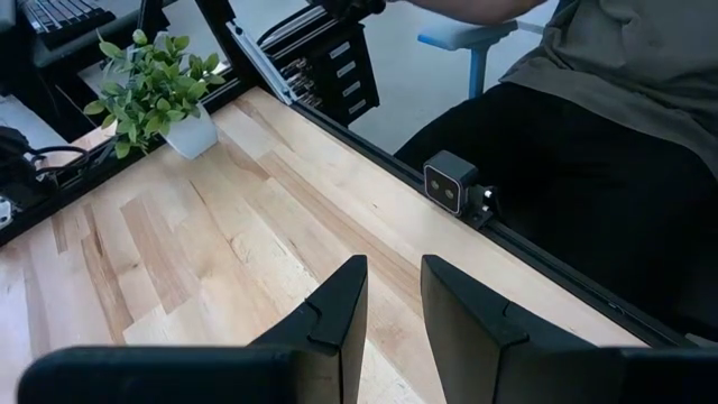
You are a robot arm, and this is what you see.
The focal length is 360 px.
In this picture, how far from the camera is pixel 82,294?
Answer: 41 centimetres from the camera.
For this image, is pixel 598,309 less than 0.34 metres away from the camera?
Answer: Yes.
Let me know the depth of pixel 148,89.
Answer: About 43 centimetres from the camera.
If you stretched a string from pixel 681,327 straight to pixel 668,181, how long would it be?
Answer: About 19 centimetres apart.
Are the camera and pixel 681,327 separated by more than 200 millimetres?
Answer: Yes.
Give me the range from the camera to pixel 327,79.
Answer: The depth is 69 centimetres.
